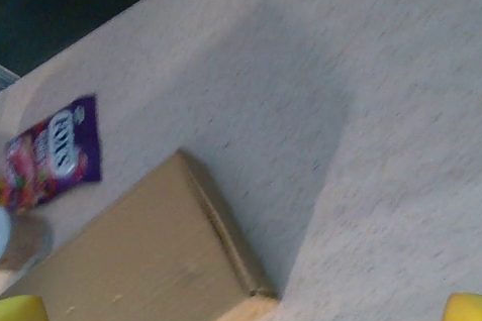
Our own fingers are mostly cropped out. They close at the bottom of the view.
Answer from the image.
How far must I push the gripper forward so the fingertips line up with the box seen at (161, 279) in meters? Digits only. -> 0.200
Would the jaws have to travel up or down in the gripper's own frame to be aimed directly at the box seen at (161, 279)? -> down
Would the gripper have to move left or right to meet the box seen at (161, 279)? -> left
